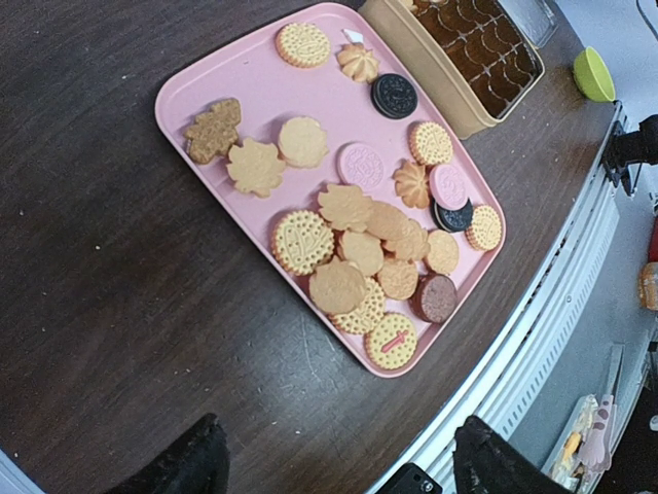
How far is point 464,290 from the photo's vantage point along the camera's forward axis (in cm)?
32.0

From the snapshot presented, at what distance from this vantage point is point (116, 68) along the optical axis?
0.208 metres

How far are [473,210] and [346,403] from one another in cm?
21.7

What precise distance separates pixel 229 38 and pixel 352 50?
0.112m

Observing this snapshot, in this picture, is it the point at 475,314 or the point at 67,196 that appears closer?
the point at 67,196

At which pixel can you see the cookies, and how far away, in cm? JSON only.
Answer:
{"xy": [360, 247], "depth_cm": 26.3}

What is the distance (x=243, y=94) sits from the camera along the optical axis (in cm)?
24.7

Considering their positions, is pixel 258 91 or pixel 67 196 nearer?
pixel 67 196

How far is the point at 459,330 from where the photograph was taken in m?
0.327

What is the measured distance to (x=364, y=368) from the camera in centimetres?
28.3

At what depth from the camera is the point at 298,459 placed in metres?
0.254

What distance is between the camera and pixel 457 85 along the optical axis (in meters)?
0.285

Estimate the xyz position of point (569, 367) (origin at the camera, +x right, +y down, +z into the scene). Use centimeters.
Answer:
(34.0, 16.2, 41.4)

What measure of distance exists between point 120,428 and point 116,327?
3.05 inches

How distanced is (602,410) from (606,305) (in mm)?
180

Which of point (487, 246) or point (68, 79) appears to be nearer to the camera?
point (68, 79)

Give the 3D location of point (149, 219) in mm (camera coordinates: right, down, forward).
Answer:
(-134, -27, 220)

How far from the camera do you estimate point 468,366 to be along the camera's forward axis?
0.331 m
